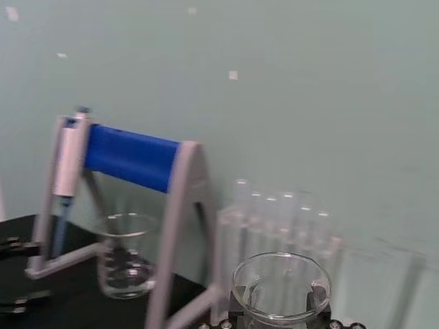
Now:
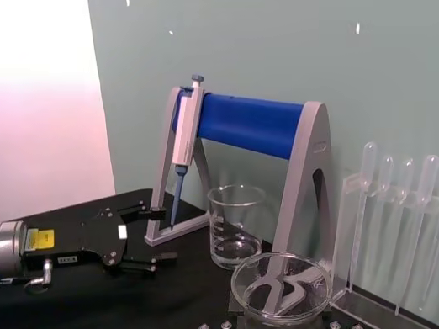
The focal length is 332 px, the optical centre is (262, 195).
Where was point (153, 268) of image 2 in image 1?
[19, 310]
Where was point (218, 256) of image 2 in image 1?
[108, 286]
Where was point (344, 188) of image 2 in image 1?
[220, 220]
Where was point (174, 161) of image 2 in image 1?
[57, 192]
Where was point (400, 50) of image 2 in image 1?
[268, 99]
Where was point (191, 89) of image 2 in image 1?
[74, 120]
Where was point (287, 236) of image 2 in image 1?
[167, 267]
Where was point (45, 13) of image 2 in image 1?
out of view
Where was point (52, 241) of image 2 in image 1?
out of view
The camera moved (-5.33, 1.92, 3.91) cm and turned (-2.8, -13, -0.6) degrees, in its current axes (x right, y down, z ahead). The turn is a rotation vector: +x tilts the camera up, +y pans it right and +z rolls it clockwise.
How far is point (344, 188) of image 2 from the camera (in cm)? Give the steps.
Same point in image 1: (220, 220)
Lens distortion: small
Without the rotation = (220, 220) rotated by (2.8, 13, 0.6) degrees = (296, 204)
Shift in x = 296 - 344 = -48 px
Pixels from centre = 296 - 262 = 34 px
Depth = (focal length * move right - pixels from centre * move ahead) / shift = (332 * (-5.33) - 34 * 3.91) / (-48) = (-1769.56 - 132.94) / (-48) = -1902.5 / (-48) = 39.6 cm
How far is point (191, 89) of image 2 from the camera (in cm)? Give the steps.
Same point in image 1: (74, 120)
Lens distortion: small
Without the rotation = (74, 120) rotated by (2.8, 13, 0.6) degrees = (163, 109)
Shift in x = 163 - 191 = -28 px
Pixels from centre = 163 - 262 = -99 px
Depth = (focal length * move right - pixels from centre * move ahead) / shift = (332 * (-5.33) - (-99) * 3.91) / (-28) = (-1769.56 - (-387.09)) / (-28) = -1382.47 / (-28) = 49.4 cm
